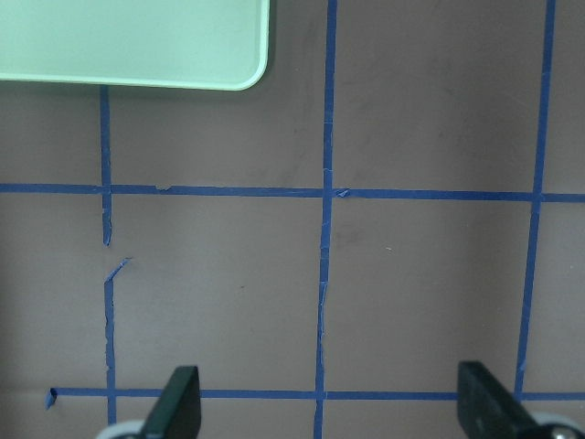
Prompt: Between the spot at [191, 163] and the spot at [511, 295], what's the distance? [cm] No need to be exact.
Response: roughly 39 centimetres

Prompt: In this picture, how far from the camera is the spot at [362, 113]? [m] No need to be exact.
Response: roughly 0.46 metres

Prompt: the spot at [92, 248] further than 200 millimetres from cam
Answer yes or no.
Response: yes

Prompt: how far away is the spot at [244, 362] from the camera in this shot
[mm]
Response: roughly 489 millimetres

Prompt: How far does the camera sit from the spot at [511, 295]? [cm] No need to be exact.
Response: roughly 49 centimetres

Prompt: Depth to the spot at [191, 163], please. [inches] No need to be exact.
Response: roughly 18 inches

